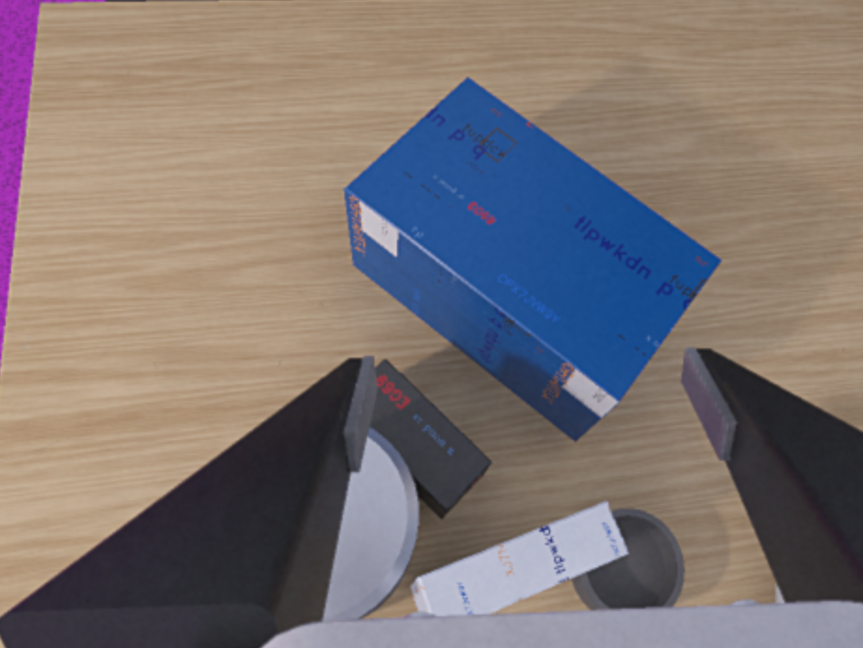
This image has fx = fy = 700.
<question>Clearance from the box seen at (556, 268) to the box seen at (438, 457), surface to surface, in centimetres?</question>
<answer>3.8</answer>
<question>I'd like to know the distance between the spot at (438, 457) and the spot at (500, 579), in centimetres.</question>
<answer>10.0</answer>
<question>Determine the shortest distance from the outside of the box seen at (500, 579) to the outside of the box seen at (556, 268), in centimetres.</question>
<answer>5.0</answer>
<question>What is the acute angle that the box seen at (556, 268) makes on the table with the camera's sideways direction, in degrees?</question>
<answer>40</answer>
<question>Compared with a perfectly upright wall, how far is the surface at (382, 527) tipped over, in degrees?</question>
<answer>90</answer>
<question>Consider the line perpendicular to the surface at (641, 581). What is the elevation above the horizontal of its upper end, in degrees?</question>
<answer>90</answer>
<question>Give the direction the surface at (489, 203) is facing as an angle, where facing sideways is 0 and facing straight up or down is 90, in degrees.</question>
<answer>90</answer>
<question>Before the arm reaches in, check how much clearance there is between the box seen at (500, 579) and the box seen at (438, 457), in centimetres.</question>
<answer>2.4</answer>
